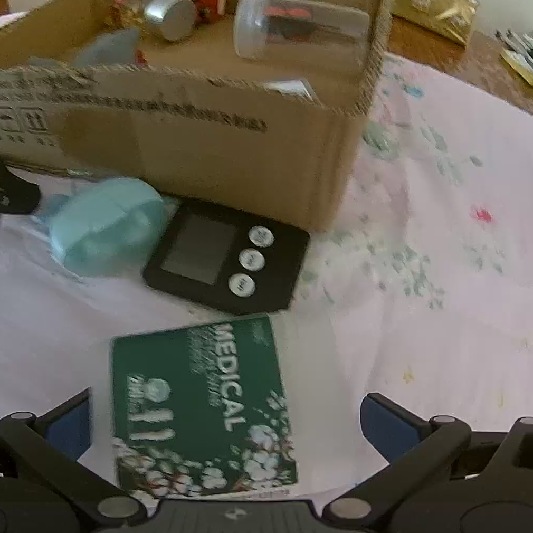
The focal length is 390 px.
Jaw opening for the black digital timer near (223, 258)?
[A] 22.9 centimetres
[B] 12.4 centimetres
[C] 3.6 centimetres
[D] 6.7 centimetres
D
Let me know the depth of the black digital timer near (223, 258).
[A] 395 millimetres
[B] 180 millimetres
B
